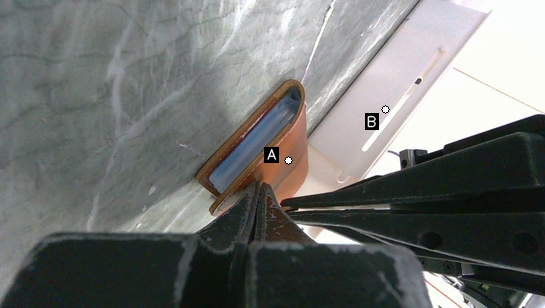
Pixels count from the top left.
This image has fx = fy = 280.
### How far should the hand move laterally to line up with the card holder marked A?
1.5 centimeters right

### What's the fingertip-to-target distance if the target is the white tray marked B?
around 15.5 centimeters

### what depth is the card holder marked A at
around 16.1 centimeters

